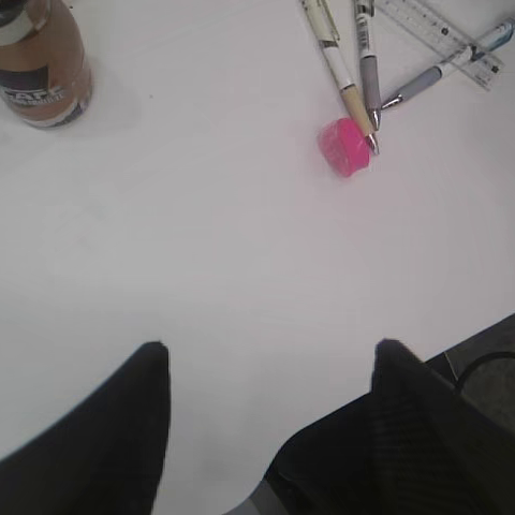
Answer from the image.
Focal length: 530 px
**Could you work out the 3D offset from the gripper's fingertips to the coffee? Three numbers please, in cm, along the camera axes: x right, y down, z forward.**
(-12.0, -12.1, 14.4)

